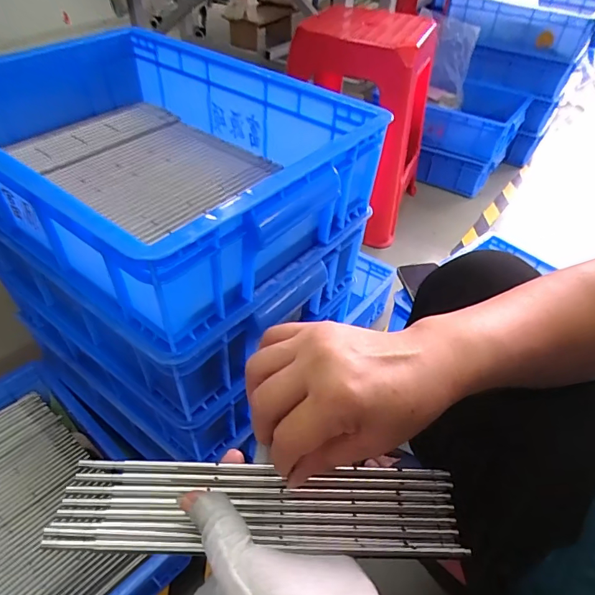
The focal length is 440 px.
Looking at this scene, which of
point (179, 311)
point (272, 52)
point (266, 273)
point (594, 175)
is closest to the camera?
point (179, 311)

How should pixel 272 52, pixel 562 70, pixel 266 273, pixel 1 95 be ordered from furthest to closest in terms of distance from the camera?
1. pixel 272 52
2. pixel 562 70
3. pixel 1 95
4. pixel 266 273

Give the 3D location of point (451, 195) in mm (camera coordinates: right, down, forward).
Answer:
(463, -298, 1374)

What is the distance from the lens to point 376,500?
284mm

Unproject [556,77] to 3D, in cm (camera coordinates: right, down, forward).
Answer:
(71.9, -60.3, 131.2)

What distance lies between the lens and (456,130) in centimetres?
127.3

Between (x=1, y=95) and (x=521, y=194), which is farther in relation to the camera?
(x=521, y=194)

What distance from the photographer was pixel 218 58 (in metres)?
0.531

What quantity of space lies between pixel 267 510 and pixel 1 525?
52.6 centimetres

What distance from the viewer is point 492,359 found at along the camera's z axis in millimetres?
270

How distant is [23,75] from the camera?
0.516 m

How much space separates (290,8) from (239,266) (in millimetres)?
2307

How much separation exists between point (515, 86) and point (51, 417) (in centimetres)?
145.2

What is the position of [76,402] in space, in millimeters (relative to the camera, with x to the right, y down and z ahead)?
(-337, 163, 647)

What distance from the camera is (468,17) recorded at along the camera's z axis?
129.9cm

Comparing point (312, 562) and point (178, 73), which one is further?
point (178, 73)

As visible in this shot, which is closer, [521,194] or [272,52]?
[272,52]

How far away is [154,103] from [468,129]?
938mm

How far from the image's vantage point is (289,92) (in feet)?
1.613

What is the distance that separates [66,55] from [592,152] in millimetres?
2162

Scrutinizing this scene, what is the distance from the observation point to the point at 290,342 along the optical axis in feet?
0.898

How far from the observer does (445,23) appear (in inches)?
52.12

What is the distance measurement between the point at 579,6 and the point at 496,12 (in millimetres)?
297
